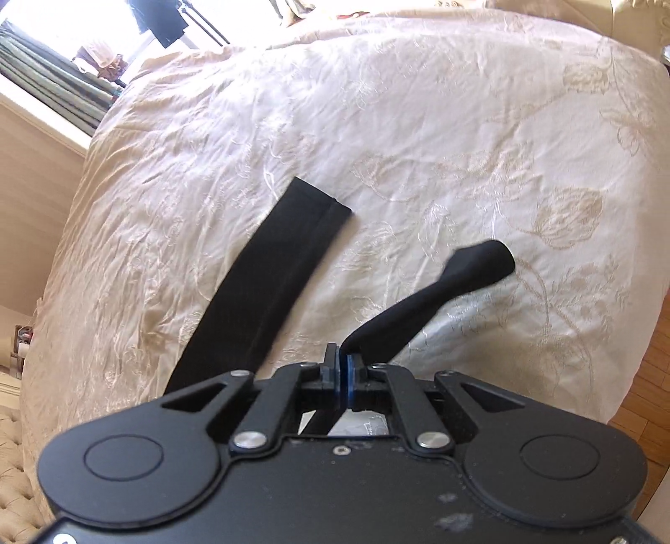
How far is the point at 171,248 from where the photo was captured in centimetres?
47.7

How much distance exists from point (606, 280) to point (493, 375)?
110 mm

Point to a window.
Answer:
(62, 50)

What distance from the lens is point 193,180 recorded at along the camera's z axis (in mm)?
505

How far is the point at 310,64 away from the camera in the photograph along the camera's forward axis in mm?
458

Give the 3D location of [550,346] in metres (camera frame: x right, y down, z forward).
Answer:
(0.143, 0.048, 0.178)

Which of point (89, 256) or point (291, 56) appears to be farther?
point (89, 256)

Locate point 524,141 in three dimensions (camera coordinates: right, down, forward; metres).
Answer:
(0.164, -0.123, 0.230)

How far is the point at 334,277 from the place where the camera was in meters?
0.309

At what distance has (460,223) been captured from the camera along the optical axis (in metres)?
0.255

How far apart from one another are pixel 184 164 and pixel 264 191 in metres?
0.316

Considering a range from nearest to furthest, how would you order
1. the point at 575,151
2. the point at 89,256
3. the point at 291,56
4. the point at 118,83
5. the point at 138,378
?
the point at 575,151 < the point at 138,378 < the point at 291,56 < the point at 89,256 < the point at 118,83

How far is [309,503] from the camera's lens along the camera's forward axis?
0.041 meters

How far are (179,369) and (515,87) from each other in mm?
535

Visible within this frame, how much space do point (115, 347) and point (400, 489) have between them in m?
0.650

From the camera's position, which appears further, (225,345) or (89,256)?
(89,256)

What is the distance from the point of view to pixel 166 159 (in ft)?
2.119

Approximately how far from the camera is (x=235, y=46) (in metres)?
0.806
